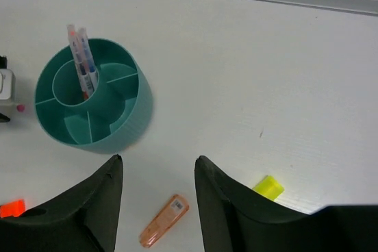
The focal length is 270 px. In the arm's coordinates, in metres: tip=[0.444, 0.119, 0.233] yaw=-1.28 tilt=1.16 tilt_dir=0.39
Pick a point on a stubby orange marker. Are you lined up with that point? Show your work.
Stubby orange marker: at (164, 221)
Going straight down, the gripper lands at: (198, 187)
Error right in the picture ≈ -0.048 m
Error up in the picture ≈ -0.045 m
Picture right, in the arm's axes = (cos(yaw), sin(yaw)) = (cos(-1.28), sin(-1.28)) = (0.287, -0.958)
Picture up, in the arm's axes = (-sin(yaw), cos(yaw)) = (0.958, 0.287)
Move = error right × picture right + error up × picture up = -0.048 × (0.287, -0.958) + (-0.045) × (0.958, 0.287) = (-0.057, 0.033) m
Goal = tip + move = (0.444, 0.119) + (-0.057, 0.033) = (0.387, 0.152) m
Distance to move = √((-0.057)² + 0.033²) = 0.066 m
Lined up (within 0.02 m)? 0.066 ≥ 0.02, so no
